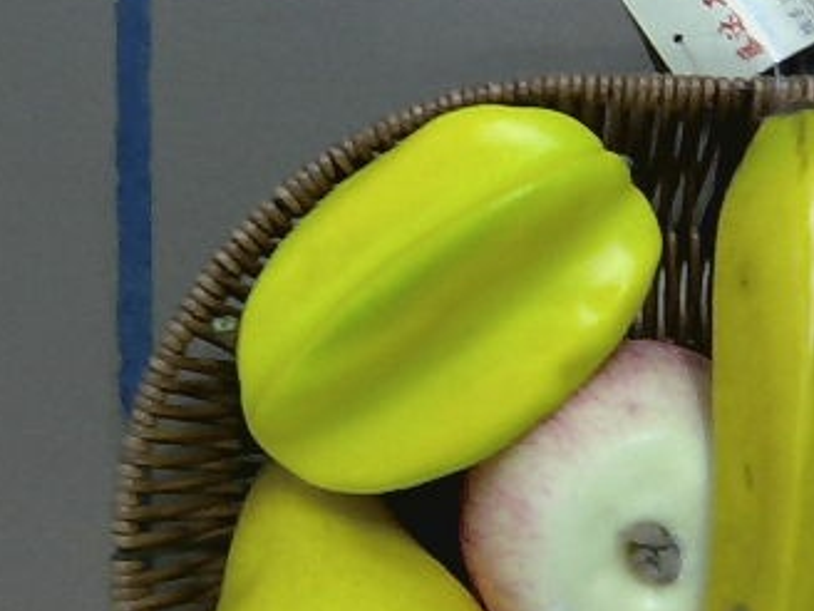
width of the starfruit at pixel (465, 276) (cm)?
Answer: The starfruit at pixel (465, 276) has a width of 7.0 centimetres.
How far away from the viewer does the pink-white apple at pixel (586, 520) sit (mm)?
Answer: The camera is separated from the pink-white apple at pixel (586, 520) by 239 millimetres.
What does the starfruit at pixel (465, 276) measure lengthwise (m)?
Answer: Tip to tip, the starfruit at pixel (465, 276) measures about 0.103 metres.
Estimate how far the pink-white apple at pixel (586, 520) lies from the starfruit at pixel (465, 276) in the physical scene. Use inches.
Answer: The segment joining the starfruit at pixel (465, 276) and the pink-white apple at pixel (586, 520) has a length of 2.2 inches.
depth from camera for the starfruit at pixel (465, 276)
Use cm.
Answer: The z-distance from the camera to the starfruit at pixel (465, 276) is 24.1 centimetres.
